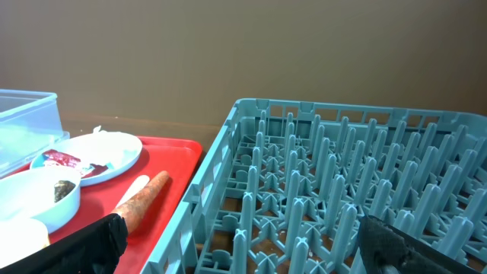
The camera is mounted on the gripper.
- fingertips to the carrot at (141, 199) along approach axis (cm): 20
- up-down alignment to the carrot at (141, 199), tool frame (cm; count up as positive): -15
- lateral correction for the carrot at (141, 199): left
